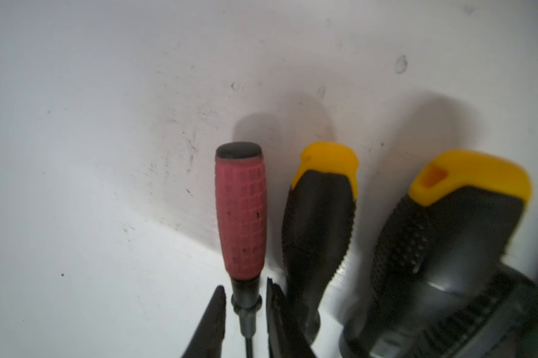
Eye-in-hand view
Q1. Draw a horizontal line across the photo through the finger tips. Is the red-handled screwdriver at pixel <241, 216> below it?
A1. No.

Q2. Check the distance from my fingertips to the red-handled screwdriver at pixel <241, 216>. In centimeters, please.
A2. 4.2 centimetres.

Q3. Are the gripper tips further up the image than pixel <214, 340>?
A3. Yes.

